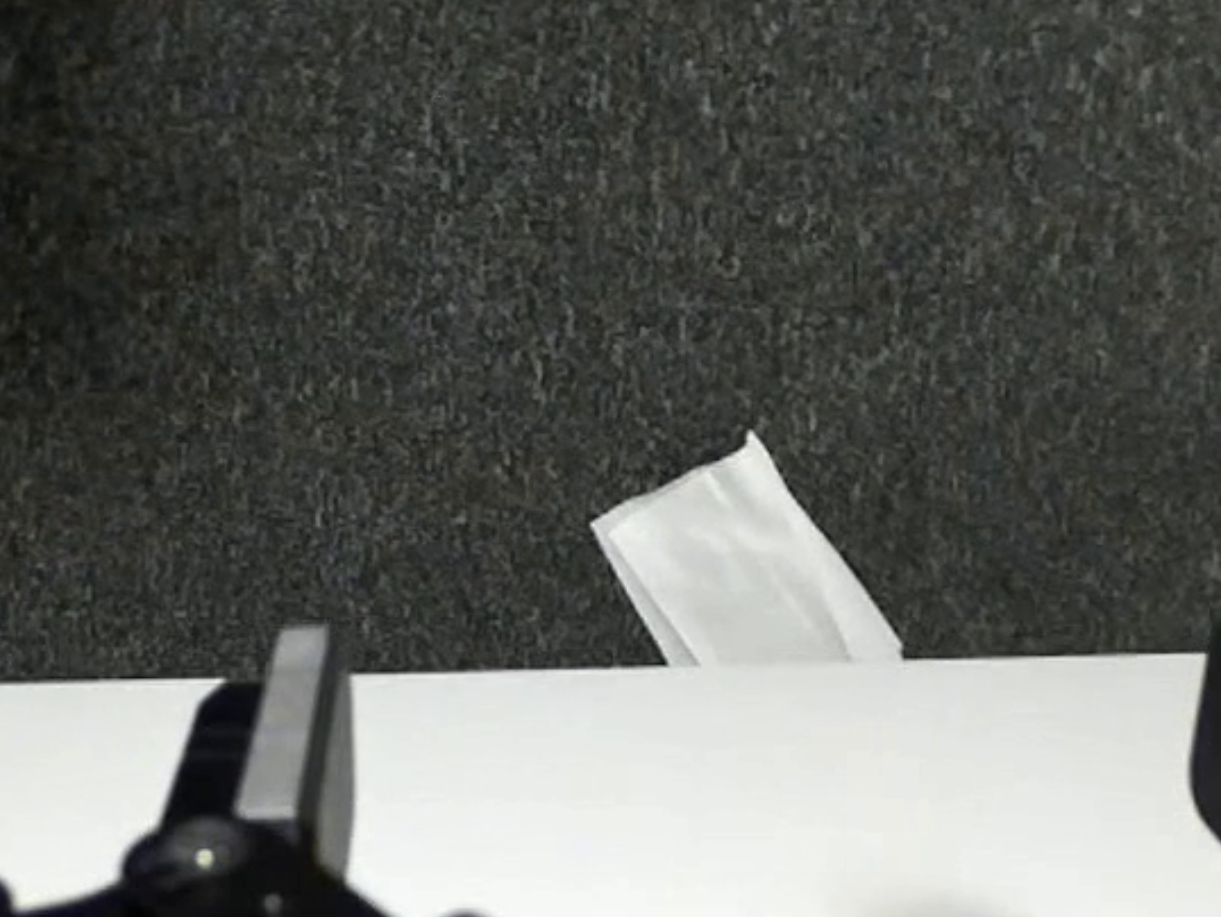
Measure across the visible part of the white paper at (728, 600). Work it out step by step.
Real size ≈ 13.7 cm
Edge pixels: (656, 644), (827, 541)
Size in the image = √((827 − 656)² + (644 − 541)²) = 200 px
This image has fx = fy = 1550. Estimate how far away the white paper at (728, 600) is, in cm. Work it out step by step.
Distance = focal length × real size ÷ size in the image = 1550 × 13.7 ÷ 200 = 106.2 cm
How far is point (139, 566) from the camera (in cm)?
103.1
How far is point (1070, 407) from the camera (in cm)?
109.2
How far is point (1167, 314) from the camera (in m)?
1.090
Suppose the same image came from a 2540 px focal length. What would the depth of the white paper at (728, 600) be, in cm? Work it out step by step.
Distance = focal length × real size ÷ size in the image = 2540 × 13.7 ÷ 200 = 174.0 cm
